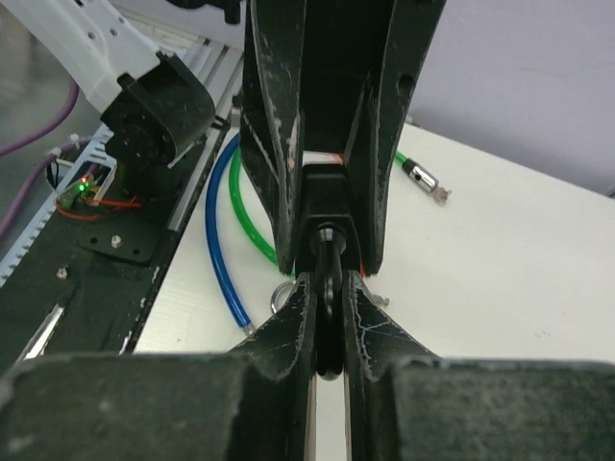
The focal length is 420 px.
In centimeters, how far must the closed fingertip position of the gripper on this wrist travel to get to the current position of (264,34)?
9.3

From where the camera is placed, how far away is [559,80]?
619mm

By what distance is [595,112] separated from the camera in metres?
0.65

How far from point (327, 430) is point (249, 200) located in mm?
411

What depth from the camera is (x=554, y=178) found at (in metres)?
0.71

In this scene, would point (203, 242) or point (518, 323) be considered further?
point (518, 323)

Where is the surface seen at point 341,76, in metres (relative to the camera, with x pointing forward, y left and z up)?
(0.189, -0.016, 0.070)

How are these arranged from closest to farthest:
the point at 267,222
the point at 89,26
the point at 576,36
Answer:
the point at 89,26, the point at 267,222, the point at 576,36

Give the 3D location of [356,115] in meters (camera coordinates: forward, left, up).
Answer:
(0.201, -0.024, 0.056)

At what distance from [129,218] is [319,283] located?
14.31 inches

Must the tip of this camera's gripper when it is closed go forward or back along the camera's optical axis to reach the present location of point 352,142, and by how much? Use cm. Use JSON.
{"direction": "forward", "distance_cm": 5.6}

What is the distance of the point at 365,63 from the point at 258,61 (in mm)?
53

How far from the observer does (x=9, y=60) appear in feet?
1.73

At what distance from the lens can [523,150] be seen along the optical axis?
733 millimetres

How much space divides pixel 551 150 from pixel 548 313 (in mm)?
347

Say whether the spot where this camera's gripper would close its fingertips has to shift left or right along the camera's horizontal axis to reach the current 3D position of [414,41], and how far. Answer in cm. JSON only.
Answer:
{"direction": "right", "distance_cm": 3.5}

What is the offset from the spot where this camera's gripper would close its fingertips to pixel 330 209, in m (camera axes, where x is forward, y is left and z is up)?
(0.008, 0.000, 0.025)

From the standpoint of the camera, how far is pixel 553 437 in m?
0.03

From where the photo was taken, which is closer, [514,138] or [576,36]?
[576,36]

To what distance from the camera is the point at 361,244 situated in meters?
0.18

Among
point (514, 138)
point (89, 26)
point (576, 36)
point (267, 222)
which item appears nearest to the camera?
point (89, 26)

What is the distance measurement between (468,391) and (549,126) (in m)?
0.79

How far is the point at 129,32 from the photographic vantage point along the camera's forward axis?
1.170 feet

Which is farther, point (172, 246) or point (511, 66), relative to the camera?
point (511, 66)

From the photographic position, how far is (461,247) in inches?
21.64

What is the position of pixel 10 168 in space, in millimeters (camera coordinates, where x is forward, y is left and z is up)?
(443, 303, 63)

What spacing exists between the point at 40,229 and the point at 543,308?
1.926ft
